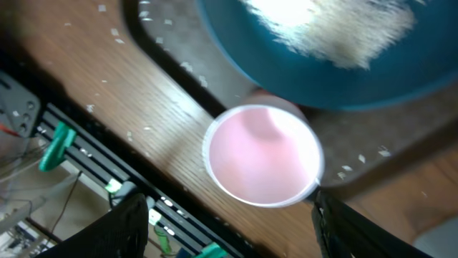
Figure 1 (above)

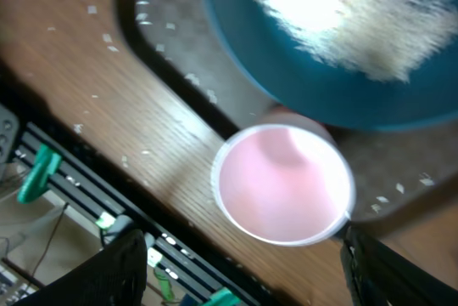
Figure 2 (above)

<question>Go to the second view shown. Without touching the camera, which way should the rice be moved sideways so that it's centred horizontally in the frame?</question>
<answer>left</answer>
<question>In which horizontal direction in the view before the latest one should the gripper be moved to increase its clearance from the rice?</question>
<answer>left</answer>
